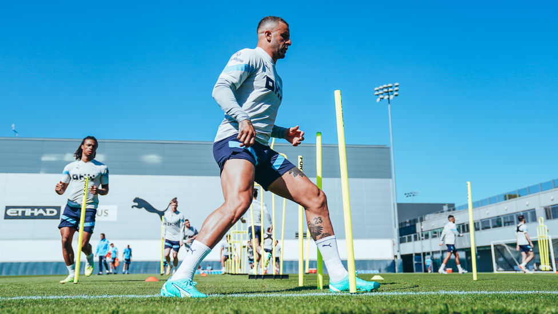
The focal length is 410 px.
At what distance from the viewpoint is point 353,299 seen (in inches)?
84.2

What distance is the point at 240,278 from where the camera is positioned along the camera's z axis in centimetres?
767

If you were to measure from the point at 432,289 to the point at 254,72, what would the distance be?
224cm

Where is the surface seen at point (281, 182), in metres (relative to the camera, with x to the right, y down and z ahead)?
(0.02, 0.19, 3.06)

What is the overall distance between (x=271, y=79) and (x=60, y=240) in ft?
106

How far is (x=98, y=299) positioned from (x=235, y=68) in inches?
67.4

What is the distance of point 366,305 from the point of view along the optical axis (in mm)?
1806

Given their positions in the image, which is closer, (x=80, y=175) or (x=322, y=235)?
(x=322, y=235)

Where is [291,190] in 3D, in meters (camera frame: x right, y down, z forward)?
(0.09, 0.25, 3.04)

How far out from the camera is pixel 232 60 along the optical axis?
2865mm

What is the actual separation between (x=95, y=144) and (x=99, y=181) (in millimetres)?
545

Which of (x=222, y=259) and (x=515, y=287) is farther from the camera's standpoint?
(x=222, y=259)

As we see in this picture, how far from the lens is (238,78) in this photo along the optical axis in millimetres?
2789

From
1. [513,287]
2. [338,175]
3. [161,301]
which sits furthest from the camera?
[338,175]

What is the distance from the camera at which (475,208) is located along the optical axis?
3234 centimetres

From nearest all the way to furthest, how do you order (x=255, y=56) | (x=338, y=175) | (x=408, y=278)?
1. (x=255, y=56)
2. (x=408, y=278)
3. (x=338, y=175)

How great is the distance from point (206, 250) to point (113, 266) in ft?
78.0

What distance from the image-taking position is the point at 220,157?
2.81 metres

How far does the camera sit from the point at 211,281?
6223 millimetres

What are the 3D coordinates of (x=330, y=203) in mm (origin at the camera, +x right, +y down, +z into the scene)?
(4262, 3905, 33969)

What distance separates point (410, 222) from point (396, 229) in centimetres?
1252

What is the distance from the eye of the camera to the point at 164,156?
33.5 meters
